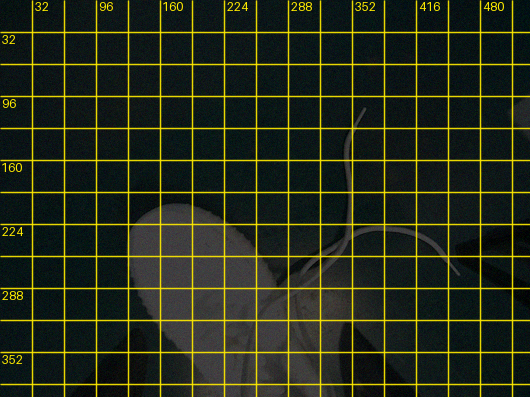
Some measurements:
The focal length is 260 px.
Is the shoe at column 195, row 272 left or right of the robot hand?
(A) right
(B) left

B

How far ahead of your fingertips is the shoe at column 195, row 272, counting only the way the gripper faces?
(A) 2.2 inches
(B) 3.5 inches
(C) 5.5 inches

B

